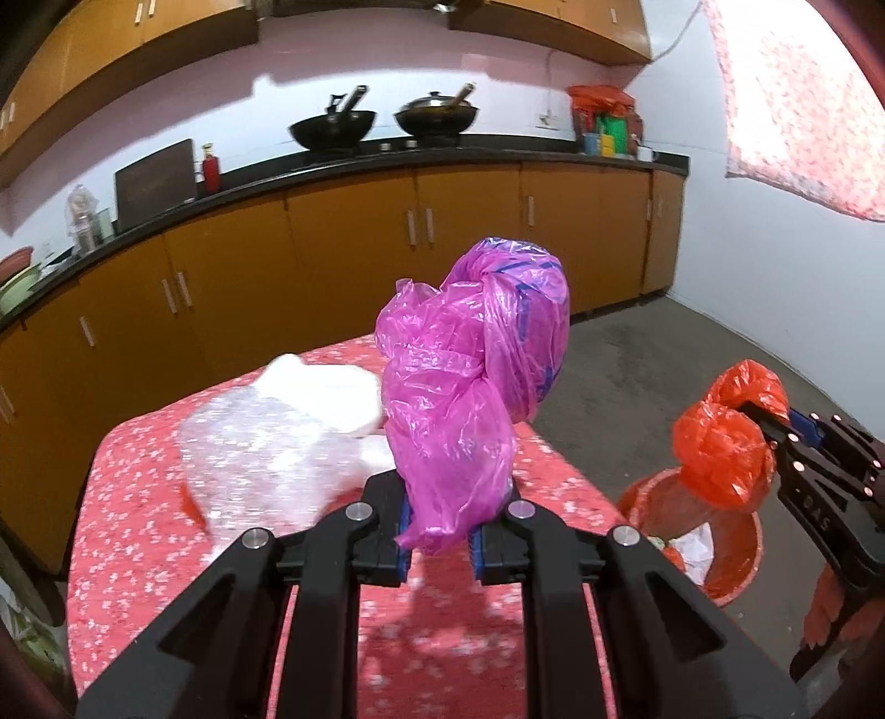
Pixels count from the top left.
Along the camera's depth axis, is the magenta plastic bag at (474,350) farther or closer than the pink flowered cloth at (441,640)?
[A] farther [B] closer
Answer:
[B]
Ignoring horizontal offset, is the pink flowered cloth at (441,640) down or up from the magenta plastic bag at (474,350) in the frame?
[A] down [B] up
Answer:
[A]
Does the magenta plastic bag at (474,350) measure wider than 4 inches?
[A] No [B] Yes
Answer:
[A]
